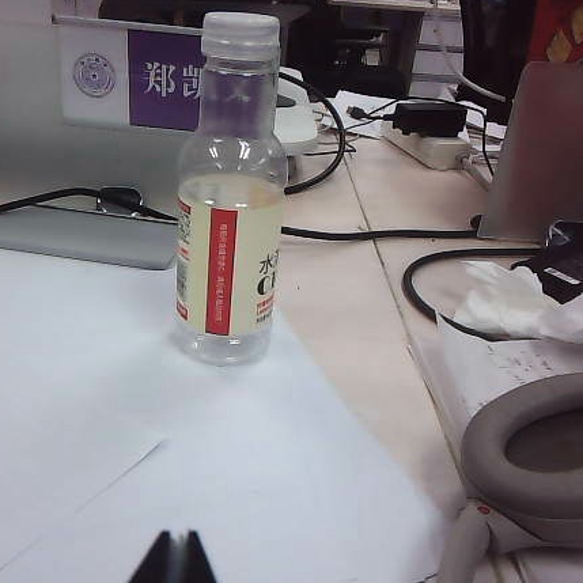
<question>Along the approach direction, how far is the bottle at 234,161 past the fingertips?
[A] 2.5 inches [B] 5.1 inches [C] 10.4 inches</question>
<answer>C</answer>
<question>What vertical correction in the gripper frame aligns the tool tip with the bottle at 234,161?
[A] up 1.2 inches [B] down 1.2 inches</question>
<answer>B</answer>
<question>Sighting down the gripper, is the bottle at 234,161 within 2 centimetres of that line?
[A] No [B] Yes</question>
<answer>A</answer>
